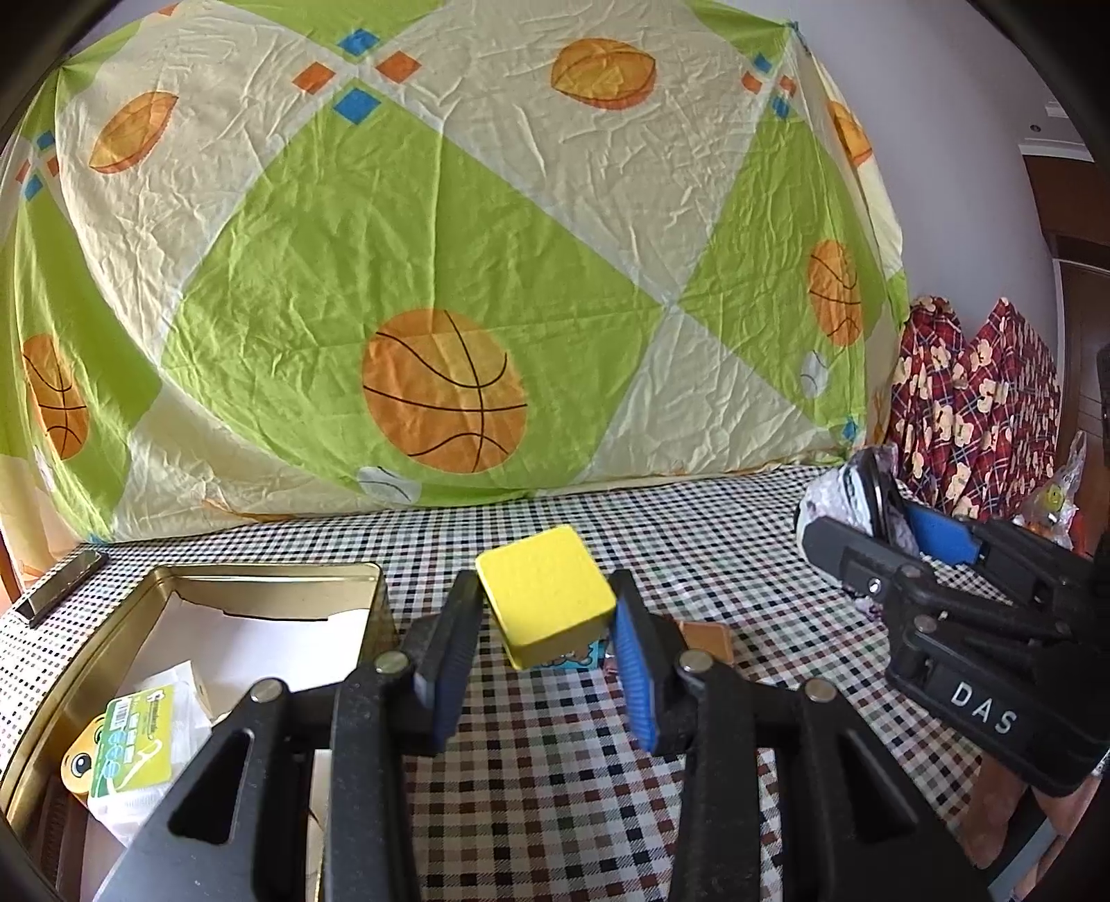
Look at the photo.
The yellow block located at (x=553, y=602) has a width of 2.9 cm.
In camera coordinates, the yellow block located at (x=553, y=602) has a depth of 10.2 cm.
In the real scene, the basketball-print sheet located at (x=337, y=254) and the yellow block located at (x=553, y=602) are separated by 35.9 cm, point to point.
